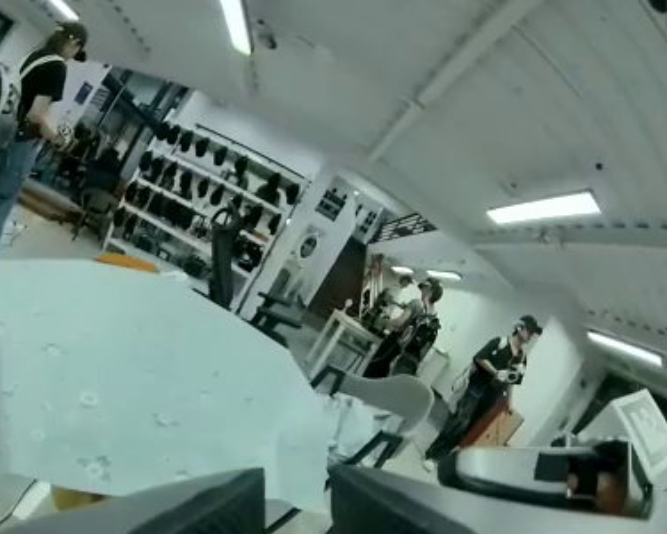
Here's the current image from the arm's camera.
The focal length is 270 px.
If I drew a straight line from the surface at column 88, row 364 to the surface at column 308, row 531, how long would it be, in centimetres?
119.3 centimetres
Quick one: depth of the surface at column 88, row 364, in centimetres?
22.0 centimetres
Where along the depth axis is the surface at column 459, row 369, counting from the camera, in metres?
4.405 metres
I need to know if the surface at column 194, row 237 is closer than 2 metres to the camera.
no
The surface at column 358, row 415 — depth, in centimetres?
92.1 centimetres
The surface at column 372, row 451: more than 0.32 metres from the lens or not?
yes
